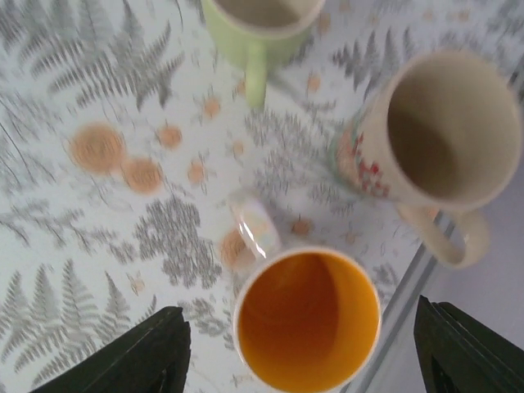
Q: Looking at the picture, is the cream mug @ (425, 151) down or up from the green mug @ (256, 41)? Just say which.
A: Down
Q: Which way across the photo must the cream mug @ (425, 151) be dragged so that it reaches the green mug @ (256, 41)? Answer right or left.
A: Left
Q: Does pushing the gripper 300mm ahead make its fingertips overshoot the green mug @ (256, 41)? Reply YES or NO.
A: YES
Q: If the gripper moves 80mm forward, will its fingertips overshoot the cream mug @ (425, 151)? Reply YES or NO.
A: NO
